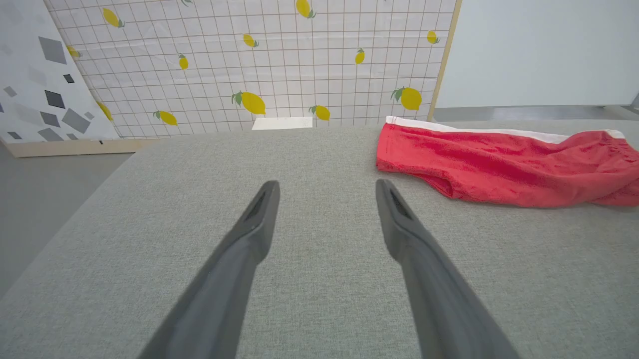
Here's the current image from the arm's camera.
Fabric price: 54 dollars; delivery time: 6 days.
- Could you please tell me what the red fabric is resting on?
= A grey, textured surface
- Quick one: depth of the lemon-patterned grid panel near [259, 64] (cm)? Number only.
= 82
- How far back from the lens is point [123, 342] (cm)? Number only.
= 18
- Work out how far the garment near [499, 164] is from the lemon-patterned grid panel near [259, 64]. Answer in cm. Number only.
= 77
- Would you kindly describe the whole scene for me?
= Two dark gripper fingers reach over a grey, textured surface, with nothing held between them. A crumpled piece of red fabric with some white along its edge lies towards the right. Behind the surface stands a white grid panel decorated with yellow lemons, and a white panel with grey squares is at the left.
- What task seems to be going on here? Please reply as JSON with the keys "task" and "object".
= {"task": "handling or folding cloth", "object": "red fabric"}
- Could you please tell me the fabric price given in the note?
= The fabric price is 54 dollars.
